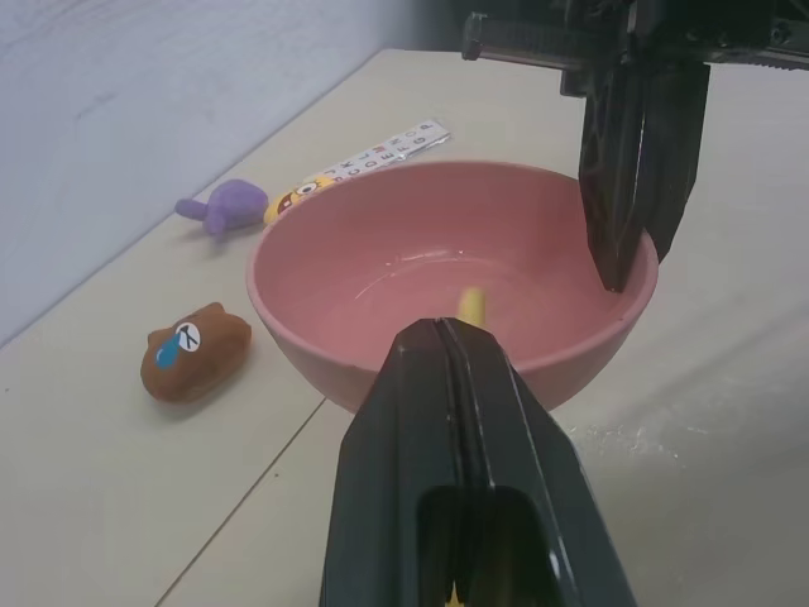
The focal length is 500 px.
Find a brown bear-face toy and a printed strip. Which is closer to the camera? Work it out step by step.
Brown bear-face toy: pixel (194, 357), depth ≈ 39.1 cm
Printed strip: pixel (379, 153), depth ≈ 64.4 cm
Compare the depths: 39.1 < 64.4
Answer: brown bear-face toy
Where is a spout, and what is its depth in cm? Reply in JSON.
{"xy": [470, 305], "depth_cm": 18.6}
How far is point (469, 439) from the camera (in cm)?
6.2
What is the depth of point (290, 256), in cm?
18.7
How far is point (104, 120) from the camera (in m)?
0.583
